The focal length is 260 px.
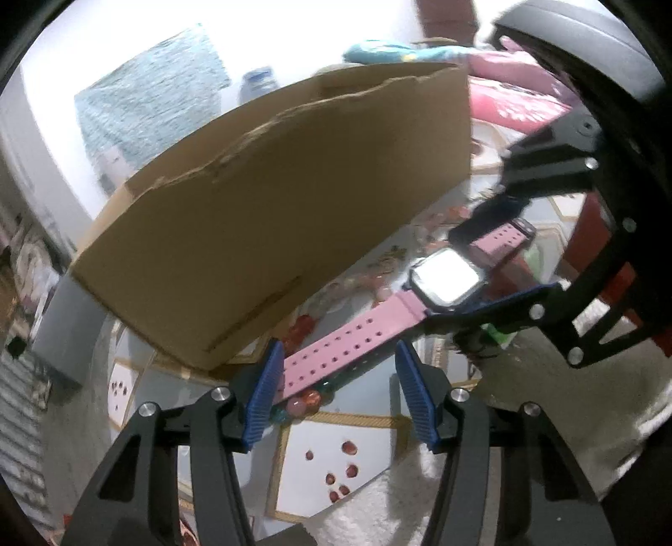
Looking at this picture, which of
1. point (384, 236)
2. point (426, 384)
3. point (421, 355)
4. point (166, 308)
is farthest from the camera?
point (384, 236)

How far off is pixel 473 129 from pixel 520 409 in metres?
0.33

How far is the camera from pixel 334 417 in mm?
122

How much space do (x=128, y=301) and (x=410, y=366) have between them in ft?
0.43

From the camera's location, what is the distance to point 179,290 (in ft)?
0.36

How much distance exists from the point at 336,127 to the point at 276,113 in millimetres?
225

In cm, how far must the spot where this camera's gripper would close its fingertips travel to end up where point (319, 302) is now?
4.2

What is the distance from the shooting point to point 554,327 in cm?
8.1

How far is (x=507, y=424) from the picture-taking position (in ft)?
0.20

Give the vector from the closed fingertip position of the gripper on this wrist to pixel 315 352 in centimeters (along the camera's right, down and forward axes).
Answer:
(-1.1, 0.2, 0.3)

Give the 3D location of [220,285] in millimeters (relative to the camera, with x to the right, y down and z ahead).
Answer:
(-60, 1, 125)

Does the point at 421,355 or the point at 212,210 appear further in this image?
the point at 421,355

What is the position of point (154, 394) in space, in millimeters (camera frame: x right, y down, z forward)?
(-143, 88, 151)

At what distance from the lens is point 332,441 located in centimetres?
11.3

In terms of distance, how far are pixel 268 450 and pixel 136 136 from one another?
7.788 feet

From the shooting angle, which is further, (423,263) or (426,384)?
(423,263)

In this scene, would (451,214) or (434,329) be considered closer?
(434,329)

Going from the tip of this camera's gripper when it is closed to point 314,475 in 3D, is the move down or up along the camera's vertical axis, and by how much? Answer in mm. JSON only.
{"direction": "down", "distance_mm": 62}

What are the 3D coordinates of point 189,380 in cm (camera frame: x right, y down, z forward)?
(-10.6, 7.0, 15.4)

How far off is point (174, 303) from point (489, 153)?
32.1 cm

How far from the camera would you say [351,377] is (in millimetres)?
133

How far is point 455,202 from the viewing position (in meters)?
0.20

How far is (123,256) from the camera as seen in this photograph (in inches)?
3.29

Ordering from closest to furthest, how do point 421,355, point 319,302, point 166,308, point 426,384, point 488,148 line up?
point 426,384 < point 166,308 < point 421,355 < point 319,302 < point 488,148

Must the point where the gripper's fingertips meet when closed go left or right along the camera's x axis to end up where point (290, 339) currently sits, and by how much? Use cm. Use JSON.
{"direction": "left", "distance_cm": 2.7}

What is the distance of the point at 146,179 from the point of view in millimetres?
221

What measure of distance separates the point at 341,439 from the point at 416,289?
0.302ft
